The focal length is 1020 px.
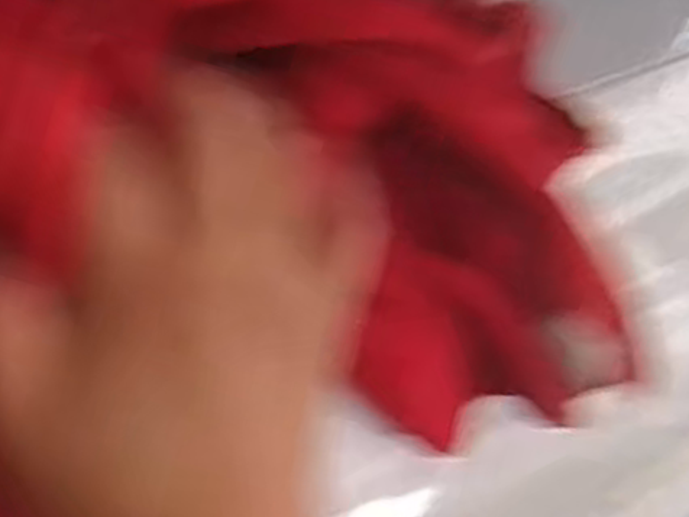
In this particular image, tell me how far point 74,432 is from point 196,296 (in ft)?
0.14

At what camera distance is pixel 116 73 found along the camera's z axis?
232 millimetres

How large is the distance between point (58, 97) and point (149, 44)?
33mm

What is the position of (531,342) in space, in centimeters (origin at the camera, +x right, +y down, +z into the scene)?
(5.2, 2.6, 32.7)

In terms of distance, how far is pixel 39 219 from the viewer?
8.46 inches

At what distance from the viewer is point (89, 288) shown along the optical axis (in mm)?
219

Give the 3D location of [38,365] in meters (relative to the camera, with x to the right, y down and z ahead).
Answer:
(-0.066, 0.023, 0.212)

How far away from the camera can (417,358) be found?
12.30 inches

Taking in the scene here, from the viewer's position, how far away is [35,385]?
21.1cm

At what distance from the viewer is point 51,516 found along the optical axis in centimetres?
21.0

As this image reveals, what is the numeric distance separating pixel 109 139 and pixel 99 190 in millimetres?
12

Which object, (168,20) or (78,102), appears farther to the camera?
(168,20)

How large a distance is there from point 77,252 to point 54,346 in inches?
0.84

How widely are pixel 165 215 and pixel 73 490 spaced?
0.07m

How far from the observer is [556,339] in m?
0.33

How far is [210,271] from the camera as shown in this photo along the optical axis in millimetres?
235

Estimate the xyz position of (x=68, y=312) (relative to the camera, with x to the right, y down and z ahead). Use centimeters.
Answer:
(-6.0, 1.1, 21.6)

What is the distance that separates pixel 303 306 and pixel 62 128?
0.07 metres

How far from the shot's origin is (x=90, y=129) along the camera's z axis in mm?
224
